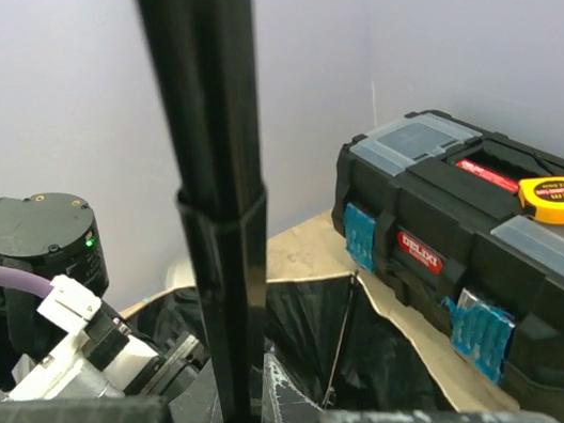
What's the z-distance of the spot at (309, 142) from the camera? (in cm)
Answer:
Approximately 85.5 cm.
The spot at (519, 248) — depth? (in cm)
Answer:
Approximately 43.8 cm.
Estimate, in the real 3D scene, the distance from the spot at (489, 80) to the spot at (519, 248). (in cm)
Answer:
Approximately 28.3 cm.
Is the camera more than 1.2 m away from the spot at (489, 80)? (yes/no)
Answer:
No.
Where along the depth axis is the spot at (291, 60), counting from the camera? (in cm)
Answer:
Approximately 76.9 cm.
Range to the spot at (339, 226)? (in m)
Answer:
Approximately 0.704 m.
